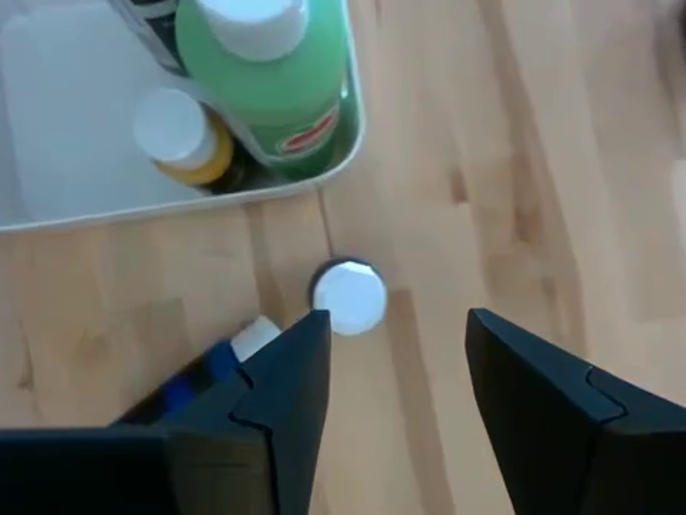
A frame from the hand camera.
**Question:** To reach the small bottle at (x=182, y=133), does the white tray at (x=42, y=70) need to go left or right, judging by the image?
**Answer:** right

**Question:** Hey, how would you shift the small bottle at (x=182, y=133) so it ends up where the white cap at (x=257, y=27) is? Use the camera's left/right, up/down and forward/back.
**Answer:** right 4.0 cm; up 1.0 cm; back 5.8 cm

**Question:** Would getting the small bottle to the white tray at (x=42, y=70) involve moving it closer to the camera or farther from the camera?
**Answer:** farther

**Question:** Avoiding the white tray at (x=42, y=70): gripper up or down in frame?
**Answer:** down

